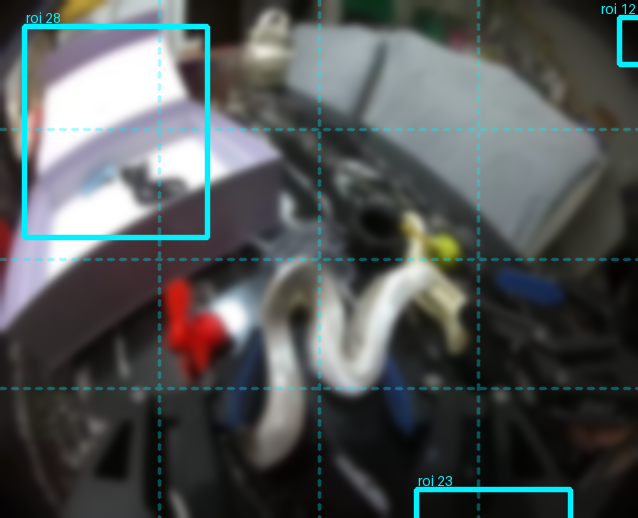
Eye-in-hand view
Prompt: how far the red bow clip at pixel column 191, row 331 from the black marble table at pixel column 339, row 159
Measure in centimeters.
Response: 22.9 cm

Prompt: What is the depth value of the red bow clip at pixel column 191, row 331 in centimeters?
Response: 9.7 cm

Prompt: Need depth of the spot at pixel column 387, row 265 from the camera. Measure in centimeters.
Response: 17.2 cm

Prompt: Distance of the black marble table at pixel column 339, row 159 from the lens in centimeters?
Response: 25.1 cm

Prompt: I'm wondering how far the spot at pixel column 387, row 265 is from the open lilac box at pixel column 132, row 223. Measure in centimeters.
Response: 16.3 cm

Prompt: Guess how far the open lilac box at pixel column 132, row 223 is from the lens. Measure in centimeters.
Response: 9.4 cm

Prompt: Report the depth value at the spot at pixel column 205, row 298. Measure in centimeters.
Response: 14.0 cm

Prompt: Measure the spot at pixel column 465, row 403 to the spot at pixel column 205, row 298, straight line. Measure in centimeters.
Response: 14.6 cm

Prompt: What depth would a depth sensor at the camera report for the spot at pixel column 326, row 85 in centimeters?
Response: 58.0 cm

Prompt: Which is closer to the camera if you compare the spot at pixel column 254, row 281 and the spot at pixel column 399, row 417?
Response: The spot at pixel column 399, row 417

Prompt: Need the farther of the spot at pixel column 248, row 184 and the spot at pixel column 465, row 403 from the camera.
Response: The spot at pixel column 248, row 184

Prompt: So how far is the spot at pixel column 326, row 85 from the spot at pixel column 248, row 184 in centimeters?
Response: 67.3 cm

